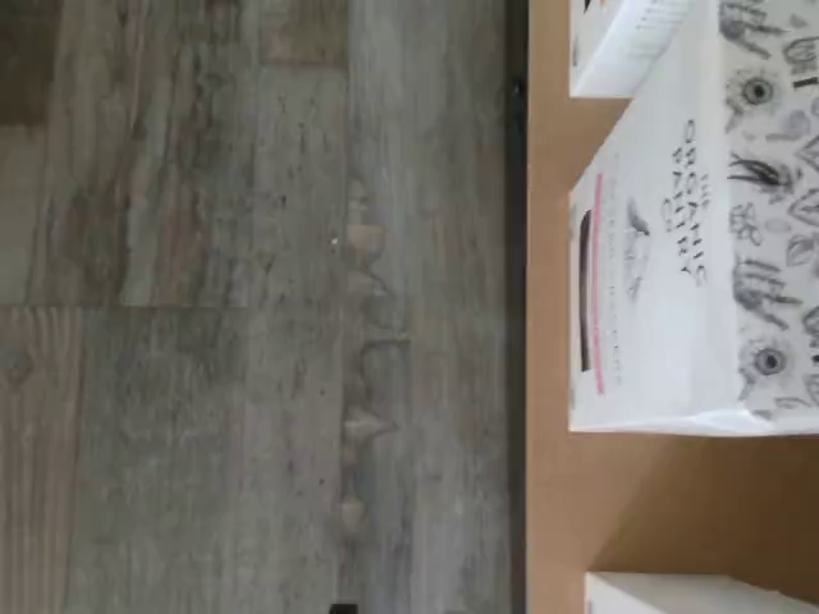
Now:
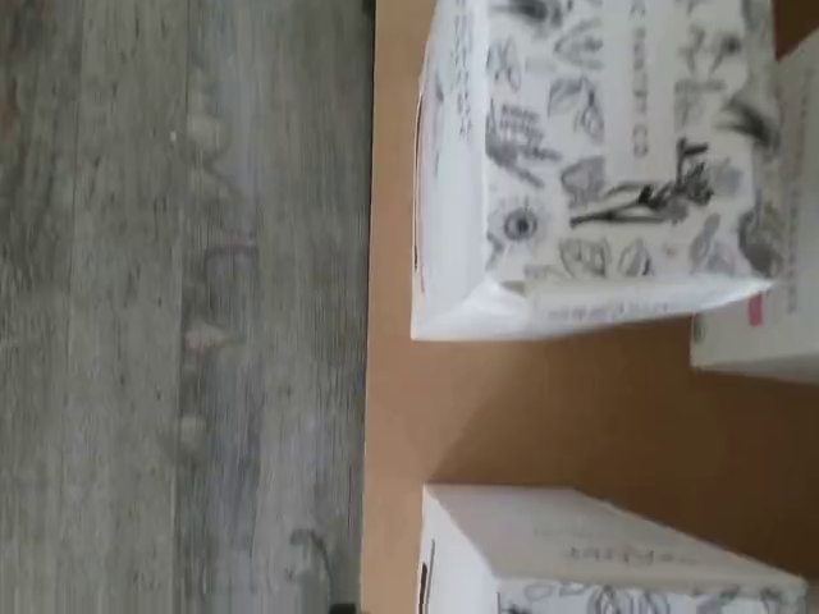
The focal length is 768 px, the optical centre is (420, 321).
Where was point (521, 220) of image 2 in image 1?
[770, 357]
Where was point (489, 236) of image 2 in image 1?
[741, 371]
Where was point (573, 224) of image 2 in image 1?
[815, 361]
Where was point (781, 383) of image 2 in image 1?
out of view
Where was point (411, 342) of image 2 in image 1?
[568, 435]
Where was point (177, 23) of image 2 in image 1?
[337, 143]
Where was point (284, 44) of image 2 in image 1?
[431, 158]
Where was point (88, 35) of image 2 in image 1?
[260, 155]
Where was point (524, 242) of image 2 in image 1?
[773, 376]
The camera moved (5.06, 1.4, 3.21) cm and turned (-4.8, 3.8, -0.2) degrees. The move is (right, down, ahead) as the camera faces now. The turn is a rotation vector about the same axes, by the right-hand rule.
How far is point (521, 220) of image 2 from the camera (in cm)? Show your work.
In image 1: (770, 357)
Lens distortion: small
With the camera's turn undone = (770, 357) rotated by (4.8, -3.8, 0.2) degrees = (710, 294)
Shift in x = 710 − 521 = 189 px
Pixels from centre = 710 − 420 = 290 px
Depth = (focal length × move right − pixels from centre × move ahead) / shift = (768 × 5.06 − 290 × 3.21) / 189 = (3886.08 − 930.9) / 189 = 2955.18 / 189 = 15.6 cm
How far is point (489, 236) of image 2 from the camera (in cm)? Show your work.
In image 1: (741, 371)
Lens distortion: small
With the camera's turn undone = (741, 371) rotated by (4.8, -3.8, 0.2) degrees = (682, 307)
Shift in x = 682 − 489 = 193 px
Pixels from centre = 682 − 420 = 262 px
Depth = (focal length × move right − pixels from centre × move ahead) / shift = (768 × 5.06 − 262 × 3.21) / 193 = (3886.08 − 841.02) / 193 = 3045.06 / 193 = 15.8 cm
